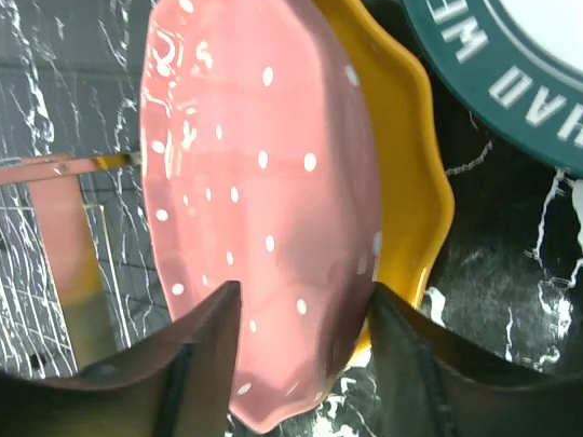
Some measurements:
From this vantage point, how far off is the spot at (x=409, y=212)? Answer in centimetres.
Around 17.7 cm.
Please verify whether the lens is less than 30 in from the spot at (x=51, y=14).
yes
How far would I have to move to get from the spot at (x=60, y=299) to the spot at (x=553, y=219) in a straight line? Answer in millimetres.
278 mm
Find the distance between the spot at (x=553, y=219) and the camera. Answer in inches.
About 6.0 in.
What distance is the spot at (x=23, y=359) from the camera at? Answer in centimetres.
That's 63.4 cm.
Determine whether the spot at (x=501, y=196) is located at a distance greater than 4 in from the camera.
yes
